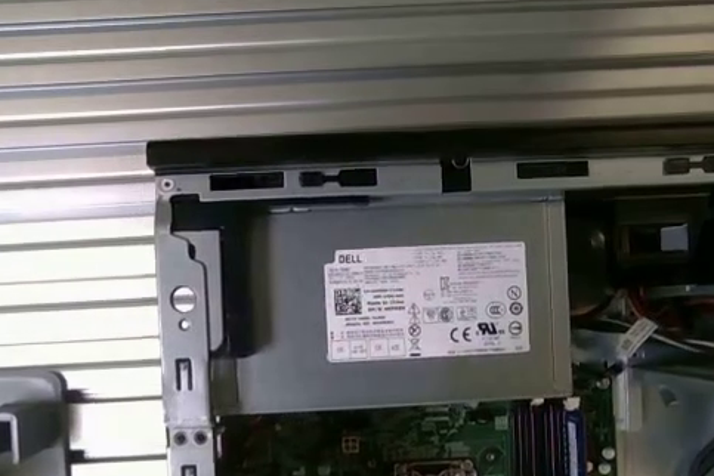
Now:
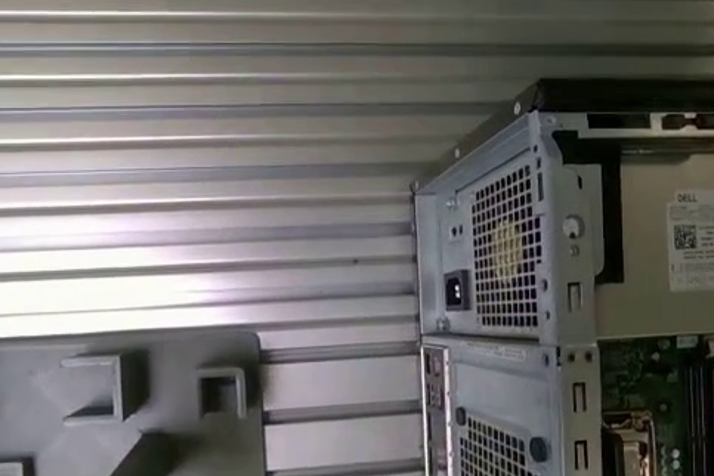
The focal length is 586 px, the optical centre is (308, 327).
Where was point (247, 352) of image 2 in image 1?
[44, 394]
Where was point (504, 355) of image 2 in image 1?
hidden
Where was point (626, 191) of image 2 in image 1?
[276, 253]
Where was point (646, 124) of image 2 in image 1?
[280, 184]
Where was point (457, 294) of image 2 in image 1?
hidden
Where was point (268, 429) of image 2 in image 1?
[75, 468]
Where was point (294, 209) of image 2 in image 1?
[96, 249]
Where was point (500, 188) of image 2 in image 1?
hidden
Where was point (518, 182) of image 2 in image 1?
hidden
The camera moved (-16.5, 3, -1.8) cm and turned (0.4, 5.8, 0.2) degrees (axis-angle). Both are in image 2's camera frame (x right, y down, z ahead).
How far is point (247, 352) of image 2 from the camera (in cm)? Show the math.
In image 1: (44, 394)
Lens distortion: small
With the camera's turn undone = (44, 394) rotated by (-0.4, -5.8, -0.2) degrees = (-31, 403)
Shift in x = -31 − 247 = -278 px
Pixels from centre = -31 − 308 = -339 px
Depth = (focal length × move right − pixels from centre × move ahead) ÷ shift = (586 × (-16.5) − (-339) × (-1.8)) ÷ (-278) = (-9669 − 610.2) ÷ (-278) = -10279.2 ÷ (-278) = 37.0 cm
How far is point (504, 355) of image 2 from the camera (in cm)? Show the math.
In image 1: hidden, so can't triangulate
Depth ≈ 26.1 cm
